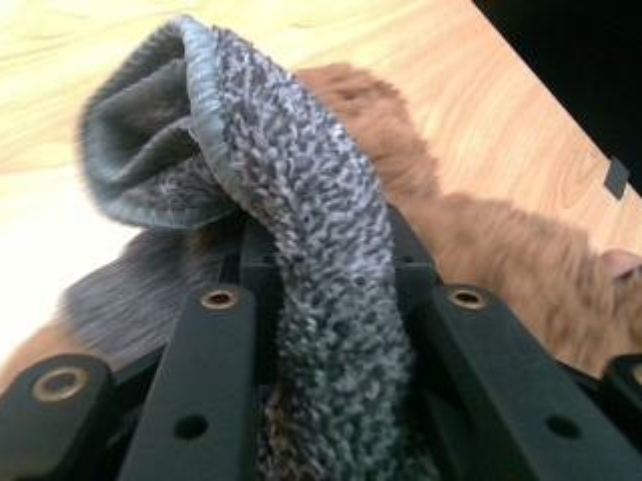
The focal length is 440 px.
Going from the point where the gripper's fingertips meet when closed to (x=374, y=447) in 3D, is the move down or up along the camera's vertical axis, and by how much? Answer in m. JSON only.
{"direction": "down", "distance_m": 0.040}

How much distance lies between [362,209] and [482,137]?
28.7 cm

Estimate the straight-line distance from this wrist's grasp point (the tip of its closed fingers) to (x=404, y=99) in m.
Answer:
0.229

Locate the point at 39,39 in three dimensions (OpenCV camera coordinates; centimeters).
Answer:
(-13.4, -9.6, 19.7)

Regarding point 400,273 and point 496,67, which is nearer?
point 400,273

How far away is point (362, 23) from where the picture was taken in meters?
0.318

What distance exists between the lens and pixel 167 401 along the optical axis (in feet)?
0.175

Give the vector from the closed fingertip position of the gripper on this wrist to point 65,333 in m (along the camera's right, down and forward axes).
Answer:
(-0.095, 0.040, 0.052)

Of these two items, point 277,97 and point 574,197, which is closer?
point 277,97

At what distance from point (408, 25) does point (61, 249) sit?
0.986 ft

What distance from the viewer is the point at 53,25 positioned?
0.664 feet

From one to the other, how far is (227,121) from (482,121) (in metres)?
0.305

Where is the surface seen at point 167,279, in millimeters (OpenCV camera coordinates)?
(-67, 17, 186)

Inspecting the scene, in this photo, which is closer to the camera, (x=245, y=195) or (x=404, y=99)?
(x=245, y=195)

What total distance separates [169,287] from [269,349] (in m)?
0.116

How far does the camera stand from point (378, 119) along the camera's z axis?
25.1 cm

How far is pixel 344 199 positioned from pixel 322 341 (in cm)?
2.6

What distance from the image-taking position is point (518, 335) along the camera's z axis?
0.070m

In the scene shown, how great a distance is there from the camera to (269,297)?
8.4cm

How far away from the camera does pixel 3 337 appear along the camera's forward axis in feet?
0.493

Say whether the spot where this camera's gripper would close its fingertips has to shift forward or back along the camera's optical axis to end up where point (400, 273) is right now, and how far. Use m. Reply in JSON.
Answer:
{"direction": "back", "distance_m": 0.024}

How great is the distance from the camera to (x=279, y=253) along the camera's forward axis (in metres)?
0.082

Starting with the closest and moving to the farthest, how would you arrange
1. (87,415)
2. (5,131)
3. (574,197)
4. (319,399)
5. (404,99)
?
(87,415), (319,399), (5,131), (404,99), (574,197)

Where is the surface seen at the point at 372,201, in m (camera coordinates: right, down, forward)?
(0.009, -0.007, 0.083)

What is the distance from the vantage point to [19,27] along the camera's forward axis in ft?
0.637

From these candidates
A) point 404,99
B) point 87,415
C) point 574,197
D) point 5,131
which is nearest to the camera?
point 87,415

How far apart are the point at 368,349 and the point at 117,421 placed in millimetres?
42
